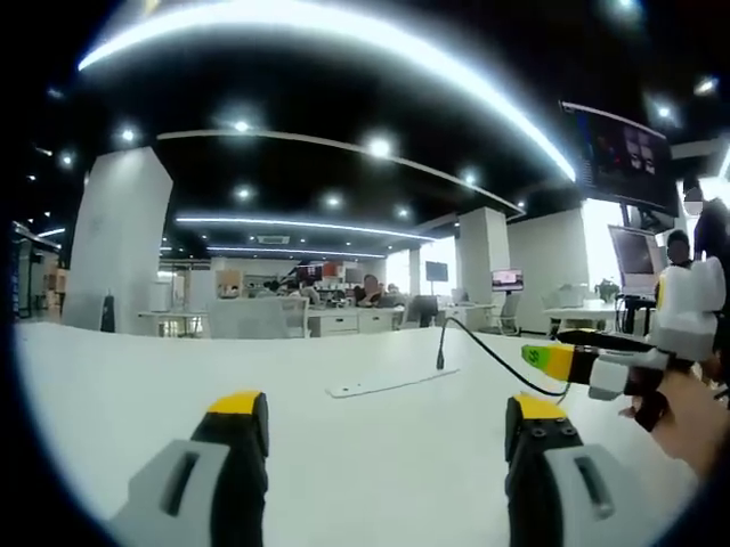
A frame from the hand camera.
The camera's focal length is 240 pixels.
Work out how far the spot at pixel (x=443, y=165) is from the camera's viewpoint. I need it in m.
3.31

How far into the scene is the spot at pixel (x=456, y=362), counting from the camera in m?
0.57

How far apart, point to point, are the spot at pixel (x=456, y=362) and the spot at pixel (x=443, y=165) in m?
3.46

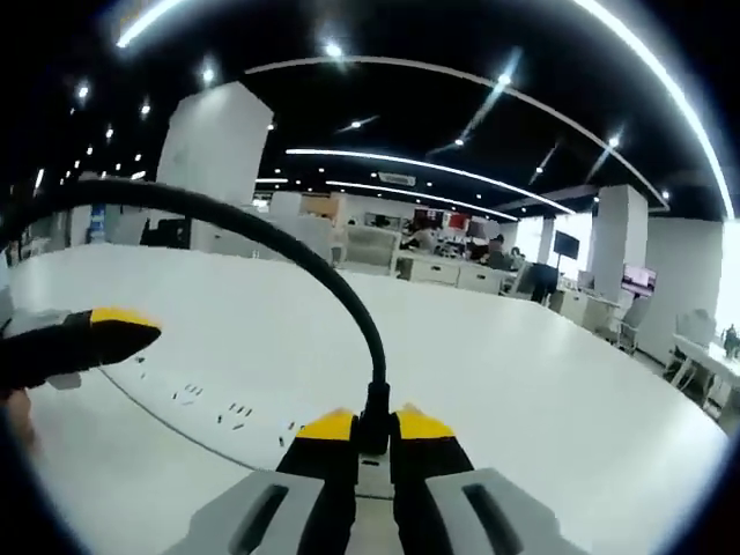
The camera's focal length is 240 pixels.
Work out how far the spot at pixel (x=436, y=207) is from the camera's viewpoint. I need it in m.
5.07

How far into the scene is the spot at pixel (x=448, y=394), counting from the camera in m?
0.18

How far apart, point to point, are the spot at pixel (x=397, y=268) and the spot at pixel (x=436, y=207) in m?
3.56

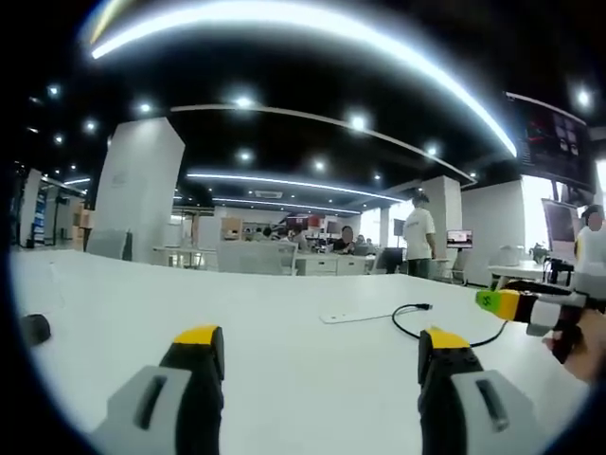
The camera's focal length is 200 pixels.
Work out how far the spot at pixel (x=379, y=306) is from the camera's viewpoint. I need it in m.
0.54

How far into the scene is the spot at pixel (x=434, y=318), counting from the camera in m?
0.41

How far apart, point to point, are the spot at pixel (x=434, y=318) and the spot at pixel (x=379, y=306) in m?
0.17

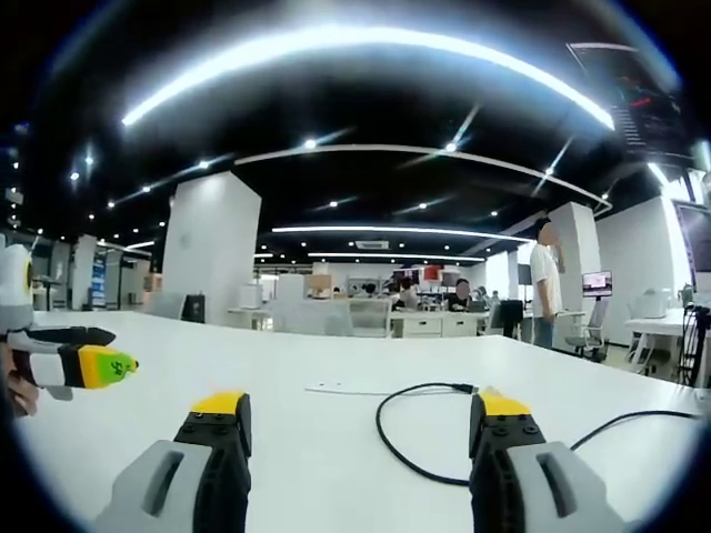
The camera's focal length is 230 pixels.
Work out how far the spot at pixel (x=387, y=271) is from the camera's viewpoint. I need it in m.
5.33

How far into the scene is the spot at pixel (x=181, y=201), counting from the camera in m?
2.43

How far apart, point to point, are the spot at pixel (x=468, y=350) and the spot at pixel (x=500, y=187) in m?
3.88

